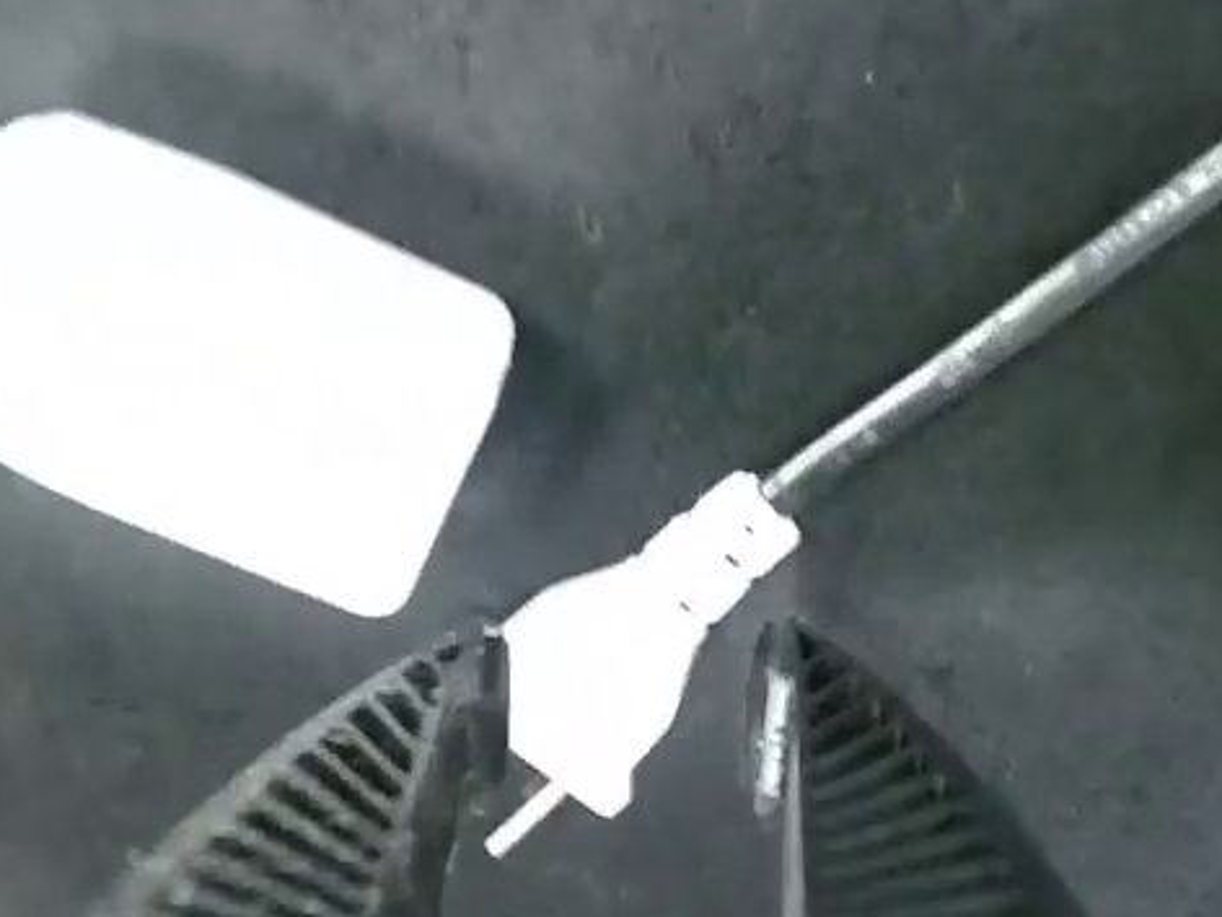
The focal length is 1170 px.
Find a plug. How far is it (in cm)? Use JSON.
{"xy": [601, 656], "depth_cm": 12.6}
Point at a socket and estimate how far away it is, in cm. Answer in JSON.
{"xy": [205, 353], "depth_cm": 10.4}
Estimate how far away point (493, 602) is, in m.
0.14
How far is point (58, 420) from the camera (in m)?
0.11
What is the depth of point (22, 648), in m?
0.14
